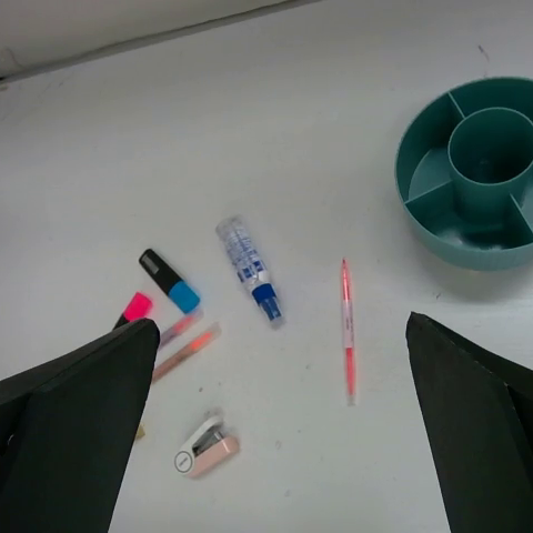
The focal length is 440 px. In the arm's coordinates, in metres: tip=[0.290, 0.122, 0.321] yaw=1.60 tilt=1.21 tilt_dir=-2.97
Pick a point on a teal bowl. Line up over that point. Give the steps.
Teal bowl: at (500, 160)
Where the gripper would land: (407, 379)
Error right in the picture ~ 0.102 m
Error up in the picture ~ 0.170 m
Picture right, in the arm's axes = (cos(yaw), sin(yaw)) = (cos(1.60), sin(1.60)) = (-0.029, 1.000)
Picture up, in the arm's axes = (-sin(yaw), cos(yaw)) = (-1.000, -0.029)
Move = error right * picture right + error up * picture up = 0.102 * (-0.029, 1.000) + 0.170 * (-1.000, -0.029) = (-0.173, 0.097) m
New position = tip + move = (0.290, 0.122) + (-0.173, 0.097) = (0.117, 0.219) m
Length of the move = sqrt((-0.173)**2 + 0.097**2) = 0.198 m
Lined up before moving (within 0.02 m)? 0.198 >= 0.02, so no
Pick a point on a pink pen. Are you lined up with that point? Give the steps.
Pink pen: at (347, 310)
Where the gripper would land: (407, 379)
Error right in the picture ~ -0.055 m
Error up in the picture ~ 0.071 m
Picture right, in the arm's axes = (cos(yaw), sin(yaw)) = (cos(1.60), sin(1.60)) = (-0.029, 1.000)
Picture up, in the arm's axes = (-sin(yaw), cos(yaw)) = (-1.000, -0.029)
Move = error right * picture right + error up * picture up = -0.055 * (-0.029, 1.000) + 0.071 * (-1.000, -0.029) = (-0.069, -0.057) m
New position = tip + move = (0.290, 0.122) + (-0.069, -0.057) = (0.221, 0.065) m
Length of the move = sqrt((-0.069)**2 + (-0.057)**2) = 0.089 m
Lined up (within 0.02 m)? 0.089 >= 0.02, so no
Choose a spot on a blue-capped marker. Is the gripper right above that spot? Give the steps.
Blue-capped marker: at (169, 282)
Where the gripper would land: (407, 379)
Error right in the picture ~ -0.265 m
Error up in the picture ~ 0.119 m
Picture right, in the arm's axes = (cos(yaw), sin(yaw)) = (cos(1.60), sin(1.60)) = (-0.029, 1.000)
Picture up, in the arm's axes = (-sin(yaw), cos(yaw)) = (-1.000, -0.029)
Move = error right * picture right + error up * picture up = -0.265 * (-0.029, 1.000) + 0.119 * (-1.000, -0.029) = (-0.111, -0.268) m
New position = tip + move = (0.290, 0.122) + (-0.111, -0.268) = (0.179, -0.146) m
Length of the move = sqrt((-0.111)**2 + (-0.268)**2) = 0.290 m
Lined up (within 0.02 m)? 0.290 >= 0.02, so no
